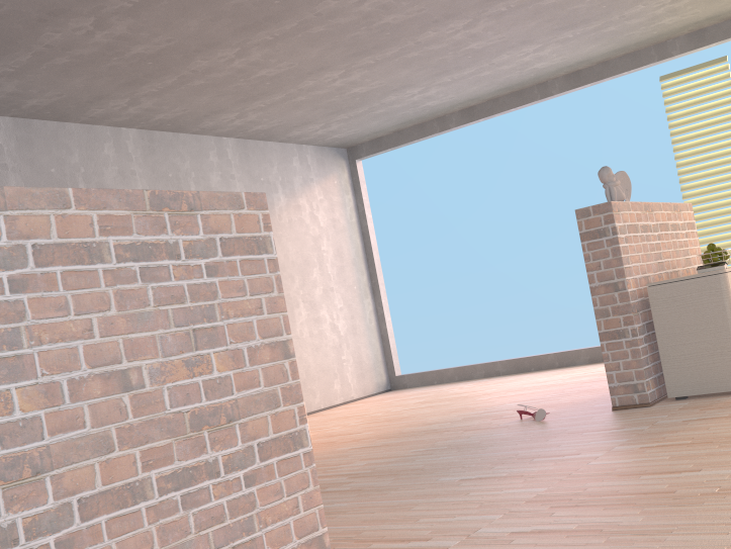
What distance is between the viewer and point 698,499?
8.11ft

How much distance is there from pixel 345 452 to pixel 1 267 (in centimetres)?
334

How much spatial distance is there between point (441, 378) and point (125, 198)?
6731 millimetres

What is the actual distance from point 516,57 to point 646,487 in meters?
4.71

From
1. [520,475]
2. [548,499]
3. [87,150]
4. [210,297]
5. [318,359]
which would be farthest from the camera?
[318,359]

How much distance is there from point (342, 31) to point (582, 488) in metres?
3.57

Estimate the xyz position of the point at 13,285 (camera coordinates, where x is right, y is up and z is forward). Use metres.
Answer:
(-0.69, -0.02, 1.80)

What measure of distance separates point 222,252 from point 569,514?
1264mm

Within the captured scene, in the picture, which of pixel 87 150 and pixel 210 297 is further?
pixel 87 150

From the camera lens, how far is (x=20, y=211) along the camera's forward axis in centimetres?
184

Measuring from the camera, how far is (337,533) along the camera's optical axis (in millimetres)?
2938

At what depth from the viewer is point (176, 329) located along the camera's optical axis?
210 cm

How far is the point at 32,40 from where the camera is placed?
4863mm

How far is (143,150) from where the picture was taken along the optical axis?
696 centimetres

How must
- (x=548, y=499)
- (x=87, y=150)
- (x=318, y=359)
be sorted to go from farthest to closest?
1. (x=318, y=359)
2. (x=87, y=150)
3. (x=548, y=499)

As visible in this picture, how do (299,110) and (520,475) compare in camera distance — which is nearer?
(520,475)

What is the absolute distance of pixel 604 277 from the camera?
14.9ft

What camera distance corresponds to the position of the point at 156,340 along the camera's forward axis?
2.05 metres

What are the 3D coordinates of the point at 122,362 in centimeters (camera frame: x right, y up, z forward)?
(-53, -19, 197)

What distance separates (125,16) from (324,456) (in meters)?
2.55

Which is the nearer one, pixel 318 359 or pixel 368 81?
pixel 368 81

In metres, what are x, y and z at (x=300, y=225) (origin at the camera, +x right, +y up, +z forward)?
(-0.59, 0.44, 8.28)

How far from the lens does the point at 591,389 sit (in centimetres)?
568
